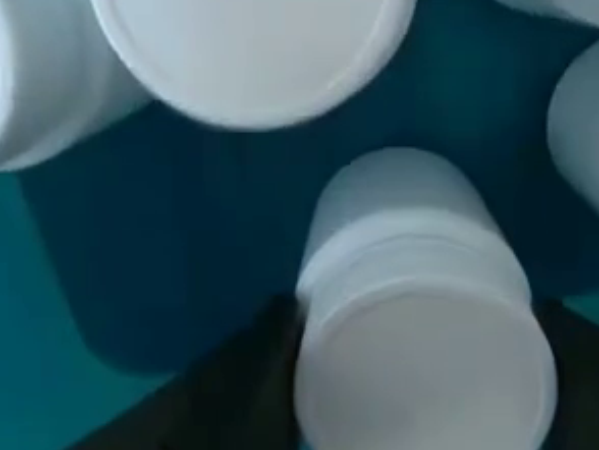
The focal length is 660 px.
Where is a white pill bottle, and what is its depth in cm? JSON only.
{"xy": [410, 347], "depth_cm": 8.4}
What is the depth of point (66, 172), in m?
0.15
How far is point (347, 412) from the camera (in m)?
0.09
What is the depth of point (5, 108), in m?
0.08
